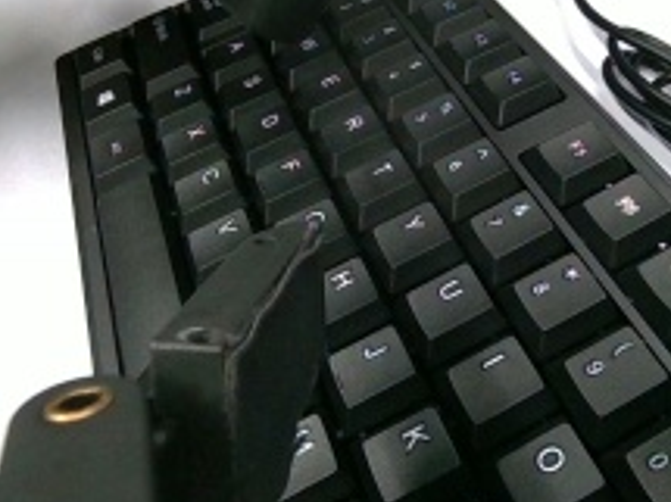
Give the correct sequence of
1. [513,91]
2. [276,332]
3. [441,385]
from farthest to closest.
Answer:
[513,91] → [441,385] → [276,332]

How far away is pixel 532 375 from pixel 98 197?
123 mm

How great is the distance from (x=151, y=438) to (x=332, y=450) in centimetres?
6.5

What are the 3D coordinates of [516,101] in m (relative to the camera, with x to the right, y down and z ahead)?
(0.043, -0.036, 0.156)

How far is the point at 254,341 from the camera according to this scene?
0.230 ft

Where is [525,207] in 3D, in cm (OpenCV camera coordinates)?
(4.0, -0.9, 13.8)

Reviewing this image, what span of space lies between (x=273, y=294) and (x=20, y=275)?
0.480 feet

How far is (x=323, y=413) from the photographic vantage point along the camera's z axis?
0.13 metres

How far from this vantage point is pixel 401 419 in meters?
0.12

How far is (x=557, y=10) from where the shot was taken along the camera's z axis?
0.20 m

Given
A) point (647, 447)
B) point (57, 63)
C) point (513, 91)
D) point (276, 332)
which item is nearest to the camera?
point (276, 332)

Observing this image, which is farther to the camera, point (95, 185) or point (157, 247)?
point (95, 185)

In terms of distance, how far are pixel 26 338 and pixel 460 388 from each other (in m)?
0.12

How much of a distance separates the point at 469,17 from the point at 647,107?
2.15 inches

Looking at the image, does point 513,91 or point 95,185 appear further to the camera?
point 95,185

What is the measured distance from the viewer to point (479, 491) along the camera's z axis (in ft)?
0.37

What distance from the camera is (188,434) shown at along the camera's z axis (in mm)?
69

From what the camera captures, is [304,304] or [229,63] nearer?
[304,304]

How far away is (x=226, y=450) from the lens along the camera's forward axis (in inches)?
2.69

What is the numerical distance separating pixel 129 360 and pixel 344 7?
0.12 metres

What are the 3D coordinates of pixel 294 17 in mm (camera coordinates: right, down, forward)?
(-9, -55, 160)

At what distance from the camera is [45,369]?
17.9 centimetres

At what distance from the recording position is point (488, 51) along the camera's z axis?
0.552ft
